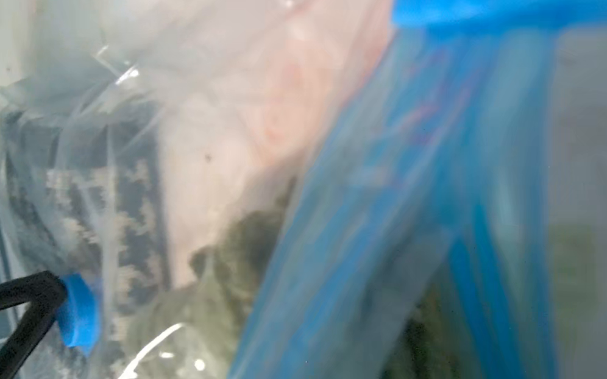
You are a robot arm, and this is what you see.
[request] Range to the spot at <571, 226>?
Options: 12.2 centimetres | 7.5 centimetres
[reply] 7.5 centimetres
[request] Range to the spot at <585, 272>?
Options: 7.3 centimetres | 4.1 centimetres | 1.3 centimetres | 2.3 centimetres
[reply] 7.3 centimetres
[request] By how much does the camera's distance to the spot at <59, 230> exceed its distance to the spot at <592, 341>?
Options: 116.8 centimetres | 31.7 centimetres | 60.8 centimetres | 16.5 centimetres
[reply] 16.5 centimetres
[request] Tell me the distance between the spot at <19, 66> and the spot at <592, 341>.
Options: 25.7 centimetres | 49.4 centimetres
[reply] 49.4 centimetres
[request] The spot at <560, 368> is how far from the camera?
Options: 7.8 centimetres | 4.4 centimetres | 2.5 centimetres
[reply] 7.8 centimetres
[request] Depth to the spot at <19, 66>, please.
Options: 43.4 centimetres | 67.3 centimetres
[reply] 43.4 centimetres
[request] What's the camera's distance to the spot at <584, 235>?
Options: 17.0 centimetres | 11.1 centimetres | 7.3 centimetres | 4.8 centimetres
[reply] 7.3 centimetres
